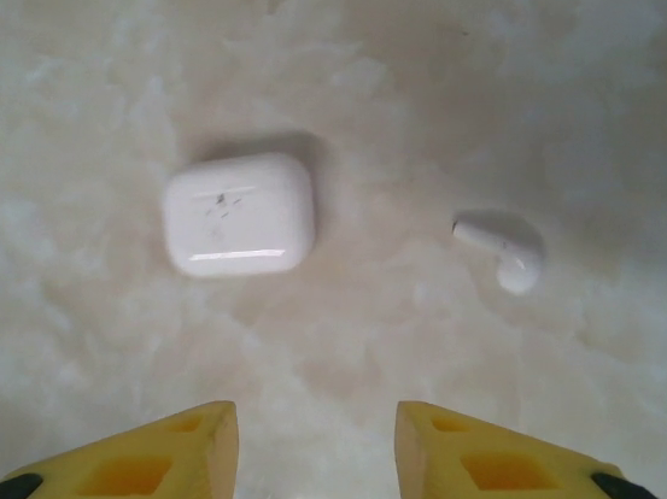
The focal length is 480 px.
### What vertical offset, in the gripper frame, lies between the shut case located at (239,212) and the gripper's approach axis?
0.3 inches up

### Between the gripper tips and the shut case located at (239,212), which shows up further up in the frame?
the shut case located at (239,212)

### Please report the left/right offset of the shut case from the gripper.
1.1 inches to the left

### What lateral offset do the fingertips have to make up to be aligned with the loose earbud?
2.7 inches to the right

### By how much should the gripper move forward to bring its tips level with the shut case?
3.6 inches

